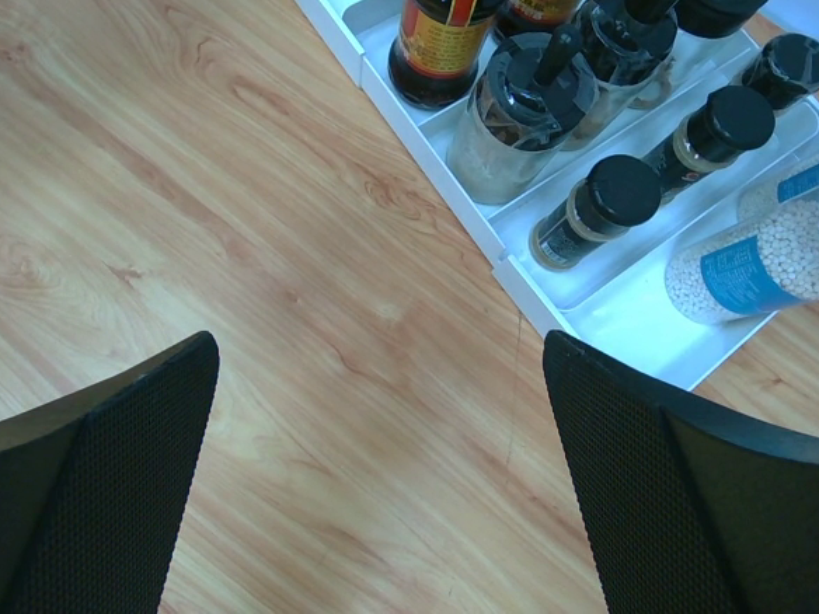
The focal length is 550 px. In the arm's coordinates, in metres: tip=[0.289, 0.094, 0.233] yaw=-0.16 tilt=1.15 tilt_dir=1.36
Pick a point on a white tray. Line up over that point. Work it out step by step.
White tray: at (610, 302)
Where the gripper would land: (349, 397)
Gap right in the picture ≈ 0.185 m
Gap up in the picture ≈ 0.066 m
Picture right, in the arm's axes = (cos(yaw), sin(yaw)) = (cos(-0.16), sin(-0.16)) = (0.987, -0.159)
Picture up, in the arm's axes = (-sin(yaw), cos(yaw)) = (0.159, 0.987)
Move = gap right × picture right + gap up × picture up = 0.185 × (0.987, -0.159) + 0.066 × (0.159, 0.987) = (0.193, 0.036) m
Target = tip + move = (0.289, 0.094) + (0.193, 0.036) = (0.482, 0.130) m
Length of the move = √(0.193² + 0.036²) = 0.196 m
Lined up to begin with (within 0.02 m)? 0.196 ≥ 0.02, so no
